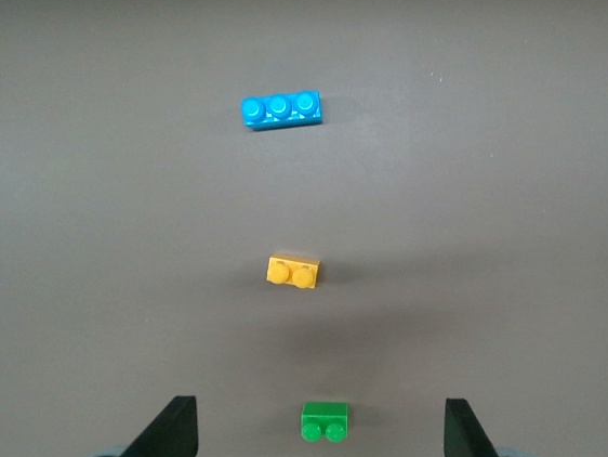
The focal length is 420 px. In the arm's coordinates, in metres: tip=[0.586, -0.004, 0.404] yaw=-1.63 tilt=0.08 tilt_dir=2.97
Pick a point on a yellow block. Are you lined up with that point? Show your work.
Yellow block: at (287, 270)
Going straight down, the gripper lands at: (344, 242)
Error right in the picture ≈ -0.073 m
Error up in the picture ≈ -0.026 m
Picture right, in the arm's axes = (cos(yaw), sin(yaw)) = (cos(-1.63), sin(-1.63)) = (-0.059, -0.998)
Picture up, in the arm's axes = (-sin(yaw), cos(yaw)) = (0.998, -0.059)
Move = error right · picture right + error up · picture up = -0.073 · (-0.059, -0.998) + (-0.026) · (0.998, -0.059) = (-0.022, 0.074) m
Goal = tip + move = (0.586, -0.004) + (-0.022, 0.074) = (0.564, 0.070) m
Length of the move = √((-0.022)² + 0.074²) = 0.077 m
Lined up (within 0.02 m)? 0.077 ≥ 0.02, so no
